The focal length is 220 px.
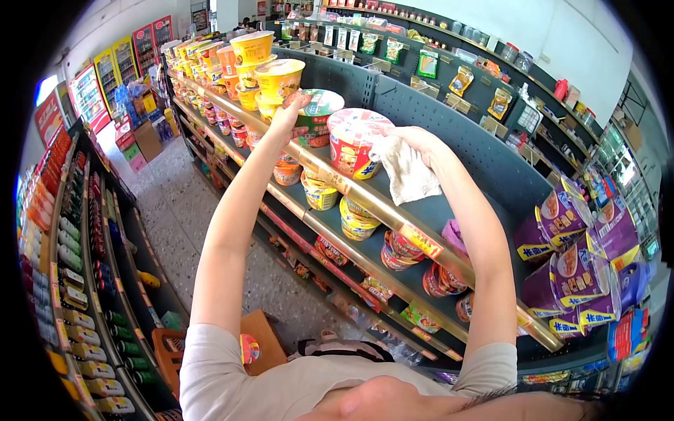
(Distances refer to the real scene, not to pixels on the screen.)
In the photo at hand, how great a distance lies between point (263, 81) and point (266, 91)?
0.03 meters

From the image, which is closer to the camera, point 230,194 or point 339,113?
point 230,194

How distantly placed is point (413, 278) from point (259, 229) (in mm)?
1312

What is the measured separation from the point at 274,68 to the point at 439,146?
1.466 ft

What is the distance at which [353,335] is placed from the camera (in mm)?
1315

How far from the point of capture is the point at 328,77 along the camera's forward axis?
645 mm

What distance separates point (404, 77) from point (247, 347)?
7.379ft

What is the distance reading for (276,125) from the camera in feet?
1.19

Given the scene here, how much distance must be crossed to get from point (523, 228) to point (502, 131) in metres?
0.32

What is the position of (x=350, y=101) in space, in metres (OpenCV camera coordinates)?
(0.011, -0.383, 0.667)

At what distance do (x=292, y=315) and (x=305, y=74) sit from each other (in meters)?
1.39

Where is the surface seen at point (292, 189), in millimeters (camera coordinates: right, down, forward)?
(-208, -93, 807)

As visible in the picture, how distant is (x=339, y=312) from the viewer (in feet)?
4.23

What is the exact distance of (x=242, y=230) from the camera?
305mm

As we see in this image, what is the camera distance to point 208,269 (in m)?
0.23

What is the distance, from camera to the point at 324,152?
0.51 metres

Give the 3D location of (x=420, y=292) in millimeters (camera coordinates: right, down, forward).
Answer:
(242, 263, 654)

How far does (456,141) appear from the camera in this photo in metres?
0.50

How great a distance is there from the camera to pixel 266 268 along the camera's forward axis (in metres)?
1.49
